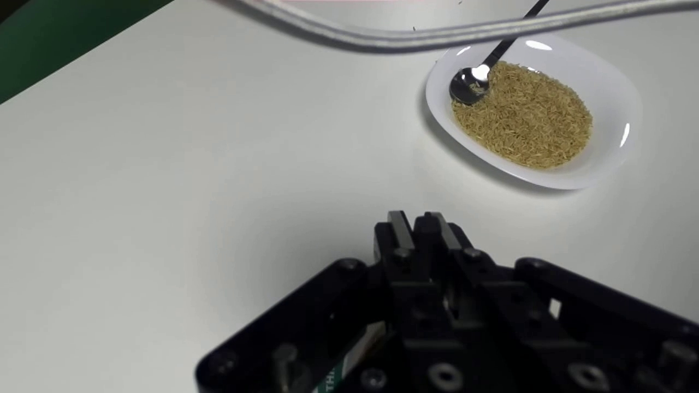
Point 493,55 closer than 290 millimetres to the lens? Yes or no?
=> No.
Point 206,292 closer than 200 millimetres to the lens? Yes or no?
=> No.
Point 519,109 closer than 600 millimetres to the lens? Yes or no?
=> Yes.
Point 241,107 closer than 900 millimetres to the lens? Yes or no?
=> Yes.
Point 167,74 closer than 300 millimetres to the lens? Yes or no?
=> No.
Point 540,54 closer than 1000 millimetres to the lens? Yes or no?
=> Yes.
